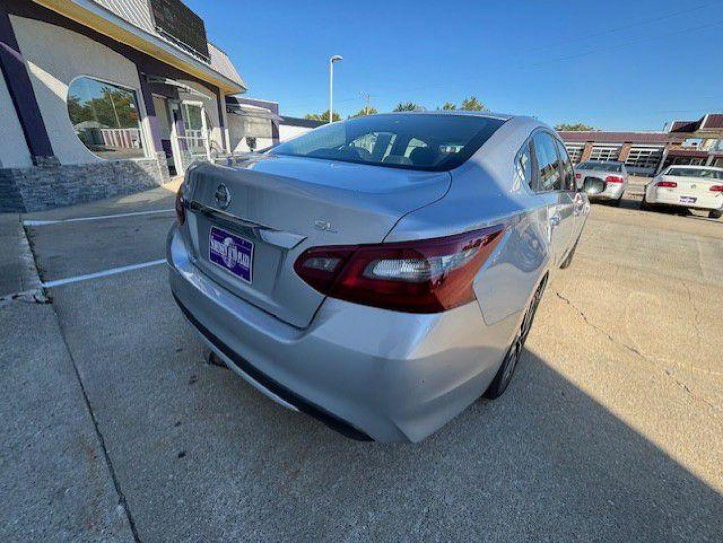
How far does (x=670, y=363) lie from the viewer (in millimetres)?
2557

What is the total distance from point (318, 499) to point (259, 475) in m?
0.28

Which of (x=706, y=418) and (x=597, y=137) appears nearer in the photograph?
(x=706, y=418)

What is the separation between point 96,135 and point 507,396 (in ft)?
30.0

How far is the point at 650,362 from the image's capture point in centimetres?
254

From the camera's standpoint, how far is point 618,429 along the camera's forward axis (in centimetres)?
191

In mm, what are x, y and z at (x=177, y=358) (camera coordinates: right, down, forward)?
(-1172, 554, 2213)

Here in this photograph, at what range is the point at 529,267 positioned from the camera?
166cm

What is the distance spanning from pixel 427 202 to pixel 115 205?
24.8ft

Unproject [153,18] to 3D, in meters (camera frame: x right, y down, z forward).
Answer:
(-4.93, -5.98, 8.20)

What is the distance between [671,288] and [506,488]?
3.94m

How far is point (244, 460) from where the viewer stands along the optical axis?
159 centimetres

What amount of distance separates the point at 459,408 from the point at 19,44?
8.33 metres

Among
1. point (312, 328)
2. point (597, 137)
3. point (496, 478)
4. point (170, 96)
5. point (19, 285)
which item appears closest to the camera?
point (312, 328)

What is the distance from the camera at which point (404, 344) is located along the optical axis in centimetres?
109

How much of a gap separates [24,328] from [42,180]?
17.2 feet

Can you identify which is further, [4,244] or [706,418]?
[4,244]

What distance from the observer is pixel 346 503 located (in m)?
1.44

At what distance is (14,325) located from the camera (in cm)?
240

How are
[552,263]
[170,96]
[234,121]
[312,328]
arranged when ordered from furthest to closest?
[234,121] > [170,96] > [552,263] > [312,328]

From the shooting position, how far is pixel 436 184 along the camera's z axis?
1.34 metres

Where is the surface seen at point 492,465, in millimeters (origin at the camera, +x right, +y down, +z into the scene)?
(621, 921, 1646)
